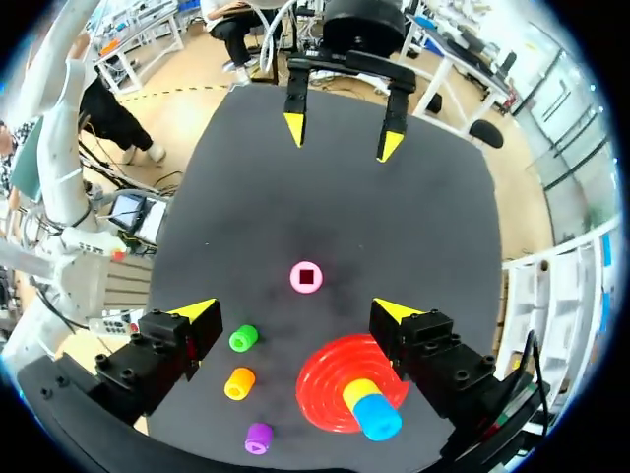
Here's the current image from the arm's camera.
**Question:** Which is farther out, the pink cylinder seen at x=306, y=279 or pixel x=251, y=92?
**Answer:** pixel x=251, y=92

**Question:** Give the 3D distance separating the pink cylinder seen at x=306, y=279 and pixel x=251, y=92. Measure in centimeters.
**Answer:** roughly 41.1 cm

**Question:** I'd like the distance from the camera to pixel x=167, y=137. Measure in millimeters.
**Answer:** roughly 1284 mm

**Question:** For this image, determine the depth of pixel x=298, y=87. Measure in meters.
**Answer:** roughly 0.169 m

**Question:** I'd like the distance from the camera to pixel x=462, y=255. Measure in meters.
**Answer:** roughly 0.285 m

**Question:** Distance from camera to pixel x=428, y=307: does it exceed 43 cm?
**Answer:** no

